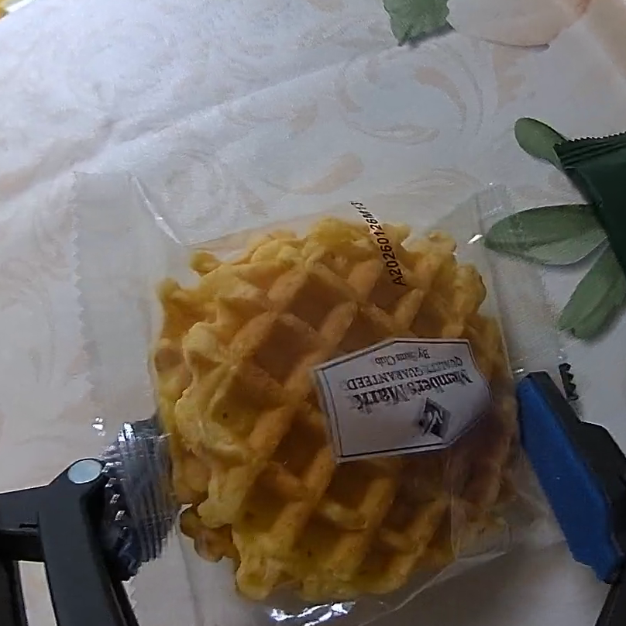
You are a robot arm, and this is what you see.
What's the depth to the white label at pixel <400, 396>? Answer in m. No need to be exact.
It's 0.09 m away.
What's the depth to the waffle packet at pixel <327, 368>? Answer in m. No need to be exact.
It's 0.08 m away.
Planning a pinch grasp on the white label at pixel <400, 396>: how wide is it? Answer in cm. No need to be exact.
About 2 cm across.
